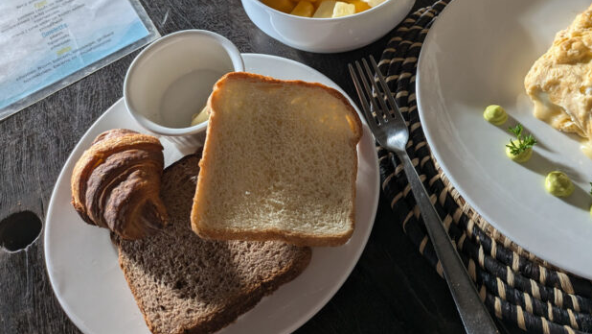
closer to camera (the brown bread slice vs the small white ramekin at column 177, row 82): the brown bread slice
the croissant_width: 5.3 centimeters
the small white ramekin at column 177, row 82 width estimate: 8.0 centimeters
